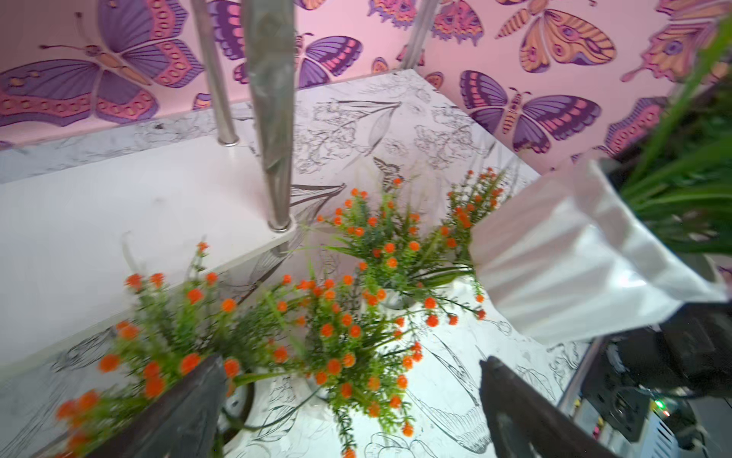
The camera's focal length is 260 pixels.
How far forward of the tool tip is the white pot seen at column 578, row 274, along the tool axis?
In the gripper's forward direction, the gap from the tips to the white pot seen at column 578, row 274 measures 3.9 cm.
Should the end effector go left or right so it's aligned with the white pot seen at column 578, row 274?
To reach the white pot seen at column 578, row 274, the hand has to go right.
